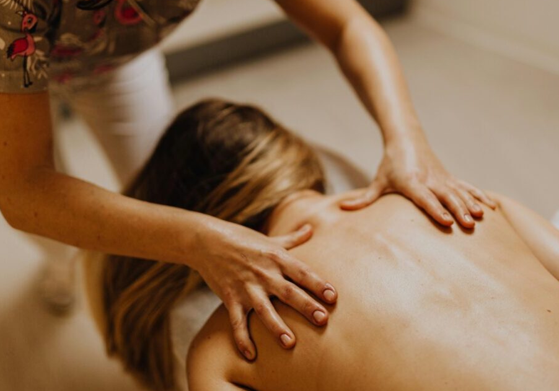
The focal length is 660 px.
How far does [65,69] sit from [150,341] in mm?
590

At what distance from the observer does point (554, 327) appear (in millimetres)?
885

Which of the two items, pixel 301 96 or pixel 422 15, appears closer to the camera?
pixel 301 96

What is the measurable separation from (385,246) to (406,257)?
0.13 feet

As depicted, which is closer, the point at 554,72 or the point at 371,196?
the point at 371,196

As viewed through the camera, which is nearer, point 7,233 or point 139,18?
point 139,18

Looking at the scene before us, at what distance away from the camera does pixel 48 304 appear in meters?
1.89

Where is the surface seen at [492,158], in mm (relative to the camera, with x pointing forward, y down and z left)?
(2299, -128, -746)

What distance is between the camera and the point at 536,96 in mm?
2574

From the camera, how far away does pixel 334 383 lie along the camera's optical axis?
0.92 metres

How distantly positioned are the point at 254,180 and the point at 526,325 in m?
0.56

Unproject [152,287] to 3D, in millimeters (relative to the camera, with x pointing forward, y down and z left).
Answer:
(1317, 184, 254)

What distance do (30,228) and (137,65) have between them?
2.11ft

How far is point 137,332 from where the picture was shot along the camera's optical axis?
4.44 feet

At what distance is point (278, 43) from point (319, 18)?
1.66m

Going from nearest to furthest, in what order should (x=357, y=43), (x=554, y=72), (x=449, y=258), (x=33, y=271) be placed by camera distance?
(x=449, y=258) < (x=357, y=43) < (x=33, y=271) < (x=554, y=72)

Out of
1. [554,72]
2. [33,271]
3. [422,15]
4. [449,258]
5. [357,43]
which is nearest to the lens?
[449,258]

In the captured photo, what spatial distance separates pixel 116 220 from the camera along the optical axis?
1.06m

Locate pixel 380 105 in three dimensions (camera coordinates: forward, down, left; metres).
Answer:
(1.33, -0.18, -0.20)

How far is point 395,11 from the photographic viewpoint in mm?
3297

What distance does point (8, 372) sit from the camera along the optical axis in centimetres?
171

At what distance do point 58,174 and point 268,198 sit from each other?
1.25ft

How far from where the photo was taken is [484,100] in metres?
2.59
